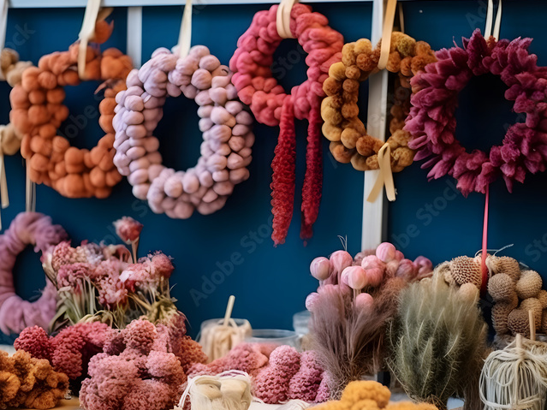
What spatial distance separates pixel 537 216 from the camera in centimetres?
186

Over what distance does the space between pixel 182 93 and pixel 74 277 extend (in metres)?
0.55

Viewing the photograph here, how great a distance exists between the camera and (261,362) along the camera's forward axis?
6.15 ft

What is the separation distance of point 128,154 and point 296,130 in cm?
42

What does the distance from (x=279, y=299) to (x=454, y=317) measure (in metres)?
0.63

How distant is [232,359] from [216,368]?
0.06 metres

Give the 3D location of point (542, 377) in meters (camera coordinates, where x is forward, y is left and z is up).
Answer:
(1.52, -0.50, -0.32)

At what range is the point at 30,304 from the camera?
228 cm

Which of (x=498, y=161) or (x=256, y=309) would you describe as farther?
(x=256, y=309)

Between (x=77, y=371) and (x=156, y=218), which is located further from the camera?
(x=156, y=218)

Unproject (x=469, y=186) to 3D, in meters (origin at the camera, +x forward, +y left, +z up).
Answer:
(1.82, -0.44, 0.04)

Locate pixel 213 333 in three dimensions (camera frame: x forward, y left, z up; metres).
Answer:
(2.04, 0.15, -0.32)

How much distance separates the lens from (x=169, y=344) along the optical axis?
1.84 m

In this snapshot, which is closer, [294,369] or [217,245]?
[294,369]

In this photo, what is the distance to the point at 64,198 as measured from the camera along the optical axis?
2.35 m

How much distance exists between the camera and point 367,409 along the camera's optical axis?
1.33 meters

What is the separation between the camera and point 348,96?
1891 mm

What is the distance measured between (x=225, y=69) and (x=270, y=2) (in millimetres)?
200

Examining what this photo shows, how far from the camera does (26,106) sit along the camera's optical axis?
222 cm

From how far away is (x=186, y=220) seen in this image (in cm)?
222

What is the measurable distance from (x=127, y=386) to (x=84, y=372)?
0.22 meters
